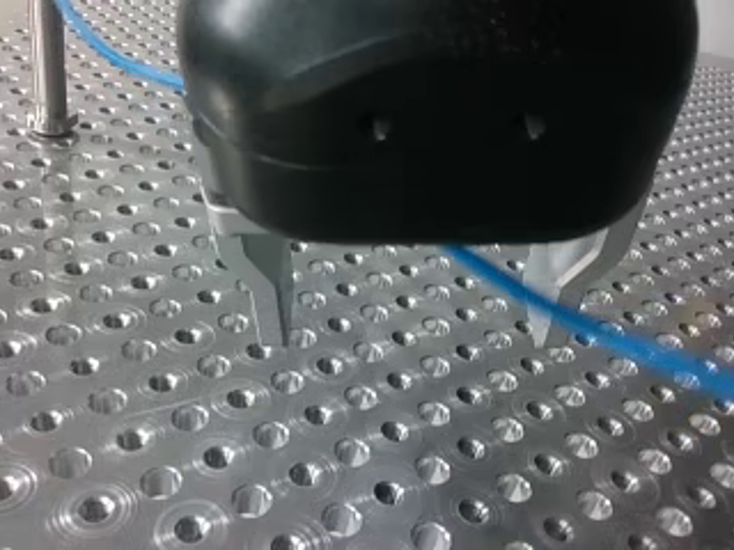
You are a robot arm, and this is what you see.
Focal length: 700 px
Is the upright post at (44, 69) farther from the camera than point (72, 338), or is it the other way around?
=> The upright post at (44, 69), by depth.
